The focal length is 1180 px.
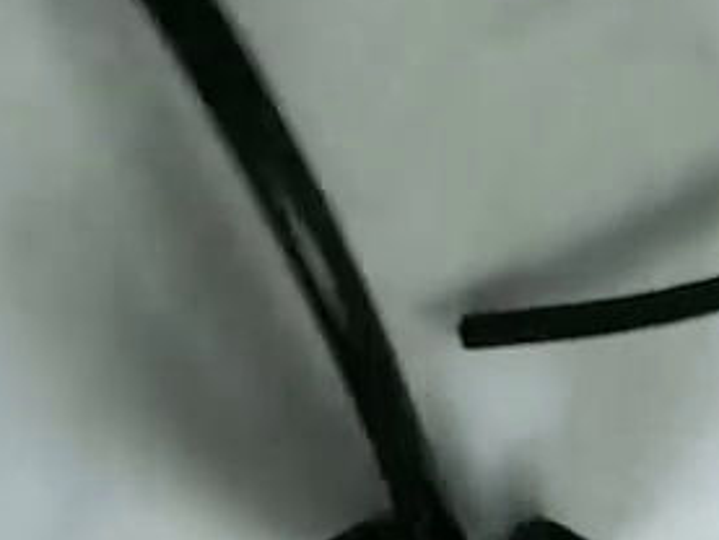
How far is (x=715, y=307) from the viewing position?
0.107 metres

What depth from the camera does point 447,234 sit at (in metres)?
0.110

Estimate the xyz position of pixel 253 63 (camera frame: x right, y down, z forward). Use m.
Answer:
(-0.009, -0.017, 0.102)

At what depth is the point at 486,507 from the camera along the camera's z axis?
120mm

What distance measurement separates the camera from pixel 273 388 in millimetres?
115

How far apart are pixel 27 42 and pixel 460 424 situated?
0.171 ft

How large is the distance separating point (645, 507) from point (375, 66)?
0.174 ft

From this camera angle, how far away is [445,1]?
103mm

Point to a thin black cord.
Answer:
(255, 162)

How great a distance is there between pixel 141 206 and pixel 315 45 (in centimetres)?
2.1

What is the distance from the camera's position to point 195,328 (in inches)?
4.42

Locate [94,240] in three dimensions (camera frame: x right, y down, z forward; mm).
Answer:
(-24, -3, 110)

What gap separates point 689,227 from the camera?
0.109 meters

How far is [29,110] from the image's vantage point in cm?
10.6

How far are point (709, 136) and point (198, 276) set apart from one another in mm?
49
